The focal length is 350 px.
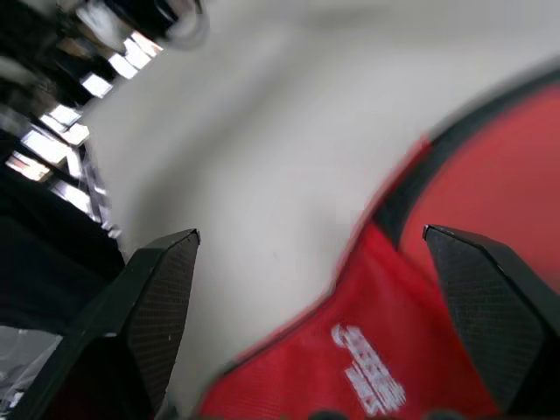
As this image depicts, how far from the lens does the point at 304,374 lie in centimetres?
14.9

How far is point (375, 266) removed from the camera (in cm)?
15.7

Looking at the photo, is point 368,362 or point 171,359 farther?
point 368,362

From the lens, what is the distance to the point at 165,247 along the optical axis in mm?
79

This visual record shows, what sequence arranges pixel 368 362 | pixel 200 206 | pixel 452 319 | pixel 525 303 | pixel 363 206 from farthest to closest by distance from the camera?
1. pixel 200 206
2. pixel 363 206
3. pixel 368 362
4. pixel 452 319
5. pixel 525 303

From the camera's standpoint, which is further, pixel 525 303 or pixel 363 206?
pixel 363 206

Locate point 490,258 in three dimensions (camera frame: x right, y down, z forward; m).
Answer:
(0.046, 0.010, 0.072)

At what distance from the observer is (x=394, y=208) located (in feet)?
0.55

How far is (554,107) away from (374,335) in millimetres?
128

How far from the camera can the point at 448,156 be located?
0.547 feet

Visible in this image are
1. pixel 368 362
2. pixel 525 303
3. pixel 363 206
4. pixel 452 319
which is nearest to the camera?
pixel 525 303

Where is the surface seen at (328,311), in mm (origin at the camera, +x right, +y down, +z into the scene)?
(24, 46, 158)

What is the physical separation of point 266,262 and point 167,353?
119mm

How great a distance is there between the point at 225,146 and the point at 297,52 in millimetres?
101

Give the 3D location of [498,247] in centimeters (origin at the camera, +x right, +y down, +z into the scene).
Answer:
(4.9, 0.8, 7.6)

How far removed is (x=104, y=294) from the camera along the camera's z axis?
6.5 cm

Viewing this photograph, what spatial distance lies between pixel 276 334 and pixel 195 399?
52 millimetres

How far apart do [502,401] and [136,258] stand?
0.08 m

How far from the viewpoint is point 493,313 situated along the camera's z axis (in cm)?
7.1

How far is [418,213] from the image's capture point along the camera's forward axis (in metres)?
0.16

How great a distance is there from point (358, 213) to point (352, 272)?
3.2cm

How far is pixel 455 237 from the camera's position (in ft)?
0.29

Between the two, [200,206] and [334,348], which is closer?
[334,348]
